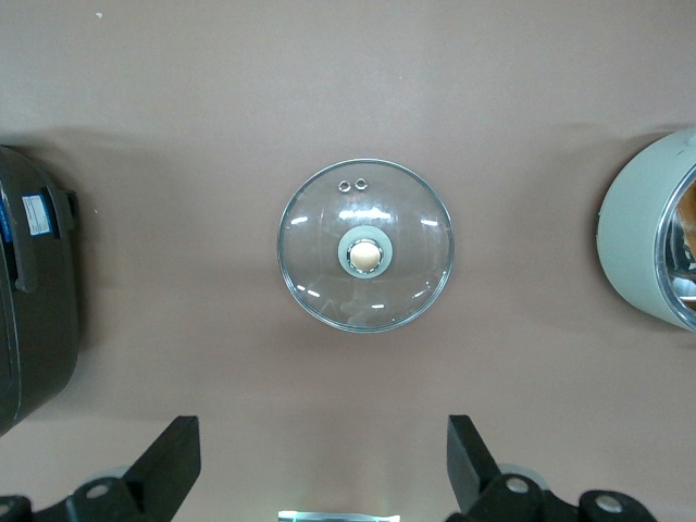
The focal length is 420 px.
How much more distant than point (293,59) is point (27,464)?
13.5 centimeters

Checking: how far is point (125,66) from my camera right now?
53.0 centimeters

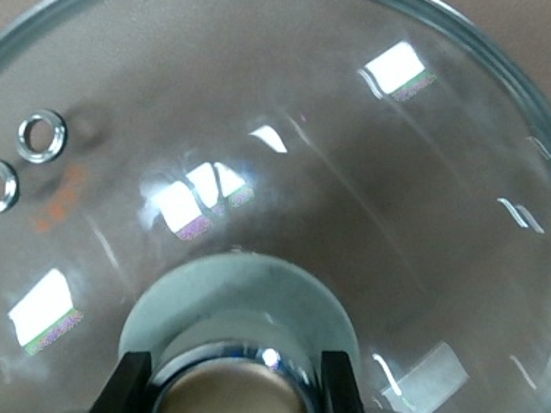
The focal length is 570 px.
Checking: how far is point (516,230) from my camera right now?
18.4 centimeters

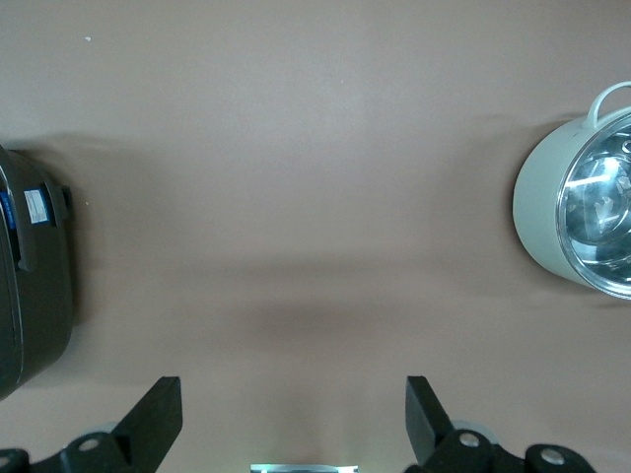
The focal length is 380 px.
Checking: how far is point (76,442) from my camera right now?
10.4 centimeters

